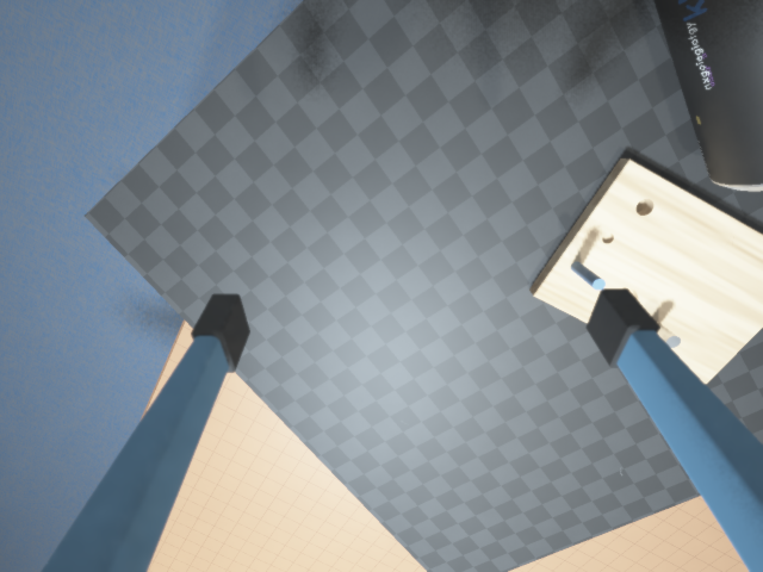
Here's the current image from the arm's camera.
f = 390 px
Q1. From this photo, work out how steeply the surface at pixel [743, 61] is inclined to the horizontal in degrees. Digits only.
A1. 59

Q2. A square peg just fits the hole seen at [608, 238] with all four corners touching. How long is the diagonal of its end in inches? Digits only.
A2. 0.2

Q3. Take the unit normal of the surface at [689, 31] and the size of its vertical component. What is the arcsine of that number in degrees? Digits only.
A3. 9

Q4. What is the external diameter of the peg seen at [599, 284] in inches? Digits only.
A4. 0.2

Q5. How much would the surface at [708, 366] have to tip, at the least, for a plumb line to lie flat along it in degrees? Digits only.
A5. 90

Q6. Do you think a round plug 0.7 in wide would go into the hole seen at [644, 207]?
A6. Nope.

